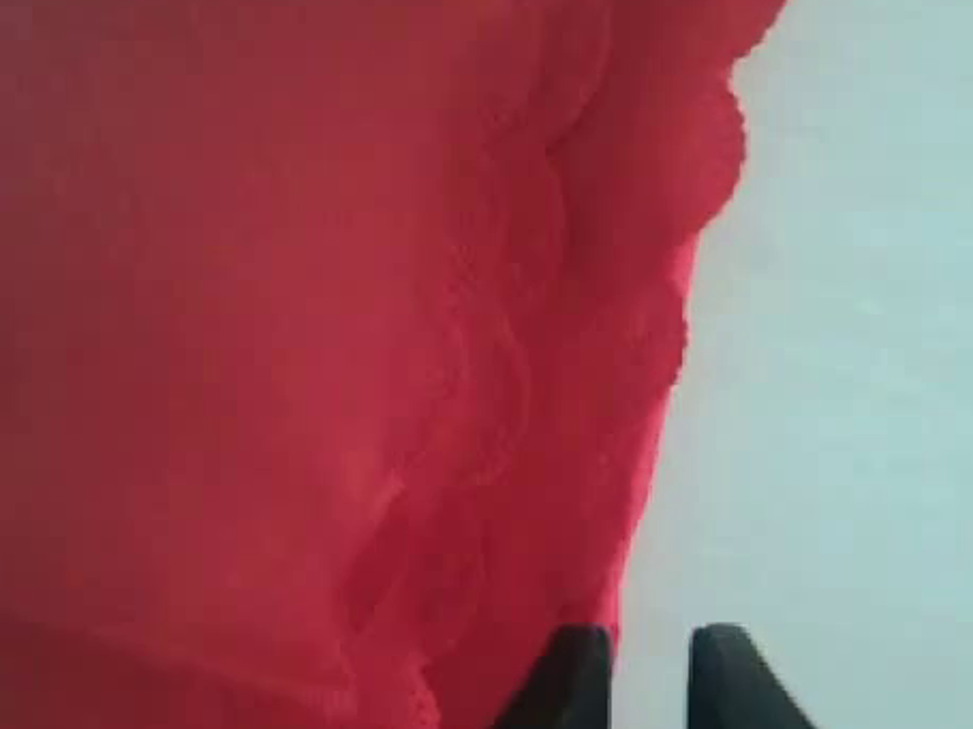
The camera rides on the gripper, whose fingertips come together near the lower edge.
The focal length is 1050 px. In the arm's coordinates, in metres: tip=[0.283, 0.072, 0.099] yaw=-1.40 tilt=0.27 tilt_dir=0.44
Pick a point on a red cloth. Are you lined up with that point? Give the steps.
Red cloth: at (285, 261)
Spot straight below the gripper: (678, 517)
Error right in the image ≈ -0.088 m
Error up in the image ≈ 0.053 m
Image right, in the arm's axes = (cos(yaw), sin(yaw)) = (cos(-1.40), sin(-1.40)) = (0.170, -0.985)
Image up, in the arm's axes = (-sin(yaw), cos(yaw)) = (0.985, 0.170)
Move = error right × image right + error up × image up = -0.088 × (0.170, -0.985) + 0.053 × (0.985, 0.170) = (0.037, 0.096) m
Target = tip + move = (0.283, 0.072) + (0.037, 0.096) = (0.320, 0.168) m
Length of the move = √(0.037² + 0.096²) = 0.103 m
Lined up (within 0.02 m)? 0.103 ≥ 0.02, so no
